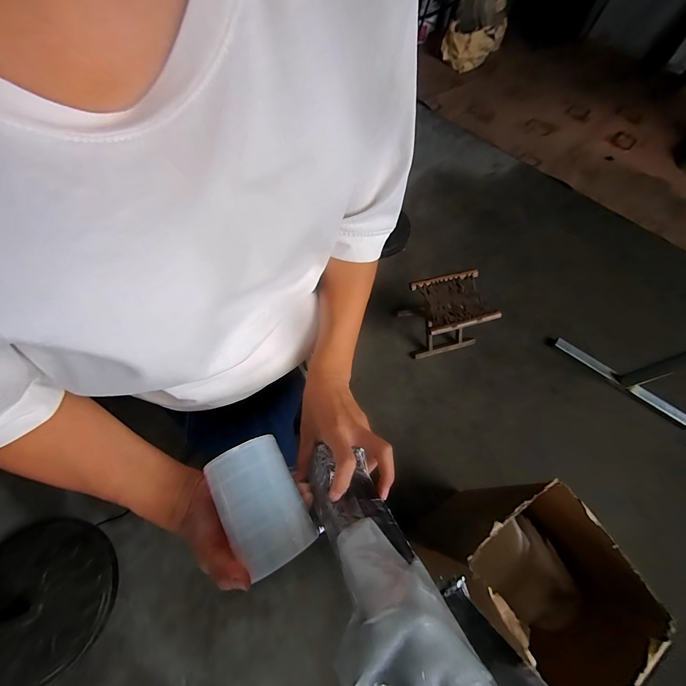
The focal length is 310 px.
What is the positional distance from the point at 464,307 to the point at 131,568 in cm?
147.5

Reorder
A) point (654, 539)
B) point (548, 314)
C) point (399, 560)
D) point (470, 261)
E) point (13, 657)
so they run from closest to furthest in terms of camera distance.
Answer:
point (399, 560)
point (13, 657)
point (654, 539)
point (548, 314)
point (470, 261)

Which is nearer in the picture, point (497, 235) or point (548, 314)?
point (548, 314)

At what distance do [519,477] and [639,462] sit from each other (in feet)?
1.779

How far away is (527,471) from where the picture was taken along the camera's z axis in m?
1.148

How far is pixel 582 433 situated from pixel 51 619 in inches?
74.72

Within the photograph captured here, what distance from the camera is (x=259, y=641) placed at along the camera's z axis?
93.4 centimetres

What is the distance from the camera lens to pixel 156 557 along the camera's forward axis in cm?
104.3

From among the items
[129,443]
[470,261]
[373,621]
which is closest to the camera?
[373,621]

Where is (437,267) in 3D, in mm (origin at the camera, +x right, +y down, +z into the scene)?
(529, -418, 1712)

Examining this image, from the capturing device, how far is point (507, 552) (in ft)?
2.730

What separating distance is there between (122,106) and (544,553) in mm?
1057

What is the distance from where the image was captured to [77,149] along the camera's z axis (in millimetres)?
125

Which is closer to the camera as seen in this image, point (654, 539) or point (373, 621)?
point (373, 621)

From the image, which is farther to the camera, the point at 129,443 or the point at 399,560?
the point at 129,443

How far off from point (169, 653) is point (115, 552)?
34.3cm

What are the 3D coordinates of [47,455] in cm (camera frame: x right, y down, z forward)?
(-24.8, 9.5, 25.8)

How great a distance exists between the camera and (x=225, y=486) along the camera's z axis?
10.74 inches

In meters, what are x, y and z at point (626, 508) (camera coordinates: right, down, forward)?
(1.048, 0.614, 1.137)

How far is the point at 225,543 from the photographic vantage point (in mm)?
267

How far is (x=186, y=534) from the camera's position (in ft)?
0.931

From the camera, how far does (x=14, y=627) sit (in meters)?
0.908

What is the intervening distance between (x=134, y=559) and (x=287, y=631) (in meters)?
0.554
